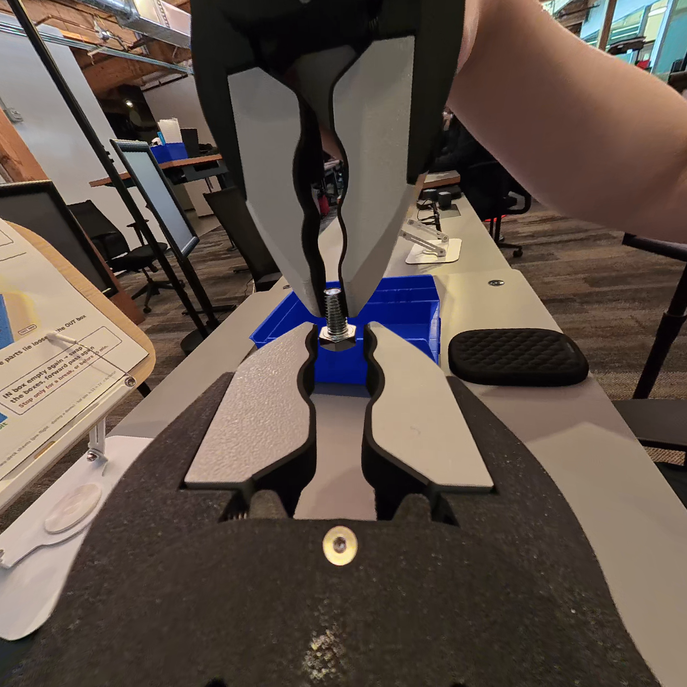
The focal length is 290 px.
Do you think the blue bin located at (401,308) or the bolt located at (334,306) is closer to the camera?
The bolt is nearer the lens.
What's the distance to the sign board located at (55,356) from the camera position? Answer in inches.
The sign board located at (55,356) sits about 12.5 in away.
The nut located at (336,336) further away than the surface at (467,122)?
no
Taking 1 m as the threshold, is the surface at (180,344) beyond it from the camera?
yes
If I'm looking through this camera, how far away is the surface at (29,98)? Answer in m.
It's about 3.549 m away.
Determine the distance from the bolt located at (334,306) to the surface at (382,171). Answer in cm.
That's roughly 5.2 cm.
